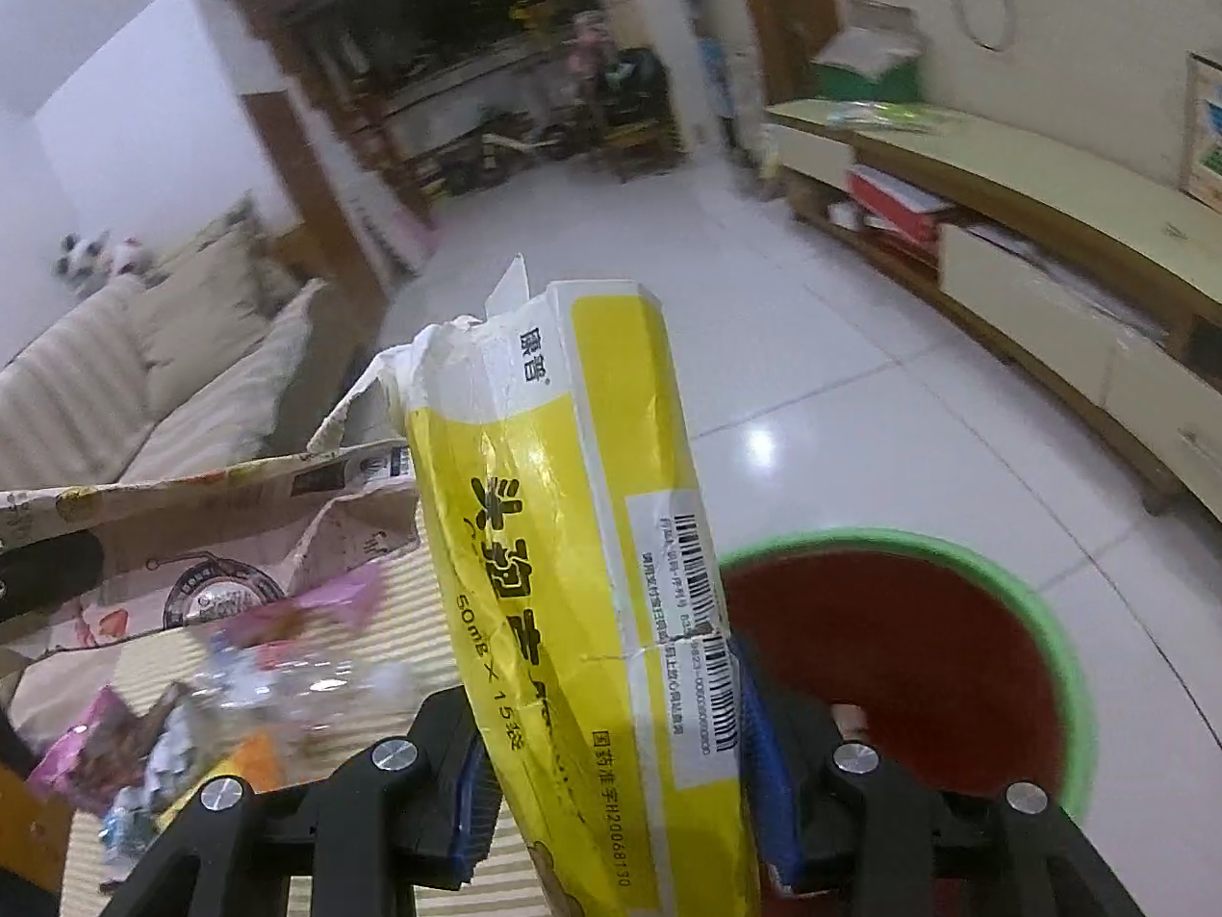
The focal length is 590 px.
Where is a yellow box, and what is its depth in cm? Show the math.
Location: (594, 613)
Edges: (460, 676), (726, 606)
Apparent size = sqrt((726 - 460)**2 + (676 - 606)**2) = 275 px
True size ~ 4.2 cm
Distance from the camera = focal length * true size / apparent size = 590 * 4.2 / 275 = 9.0 cm
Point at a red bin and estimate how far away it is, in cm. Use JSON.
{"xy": [902, 661], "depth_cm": 32.6}
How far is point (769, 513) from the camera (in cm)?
95.1
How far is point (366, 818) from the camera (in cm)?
6.5
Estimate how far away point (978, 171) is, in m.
0.820
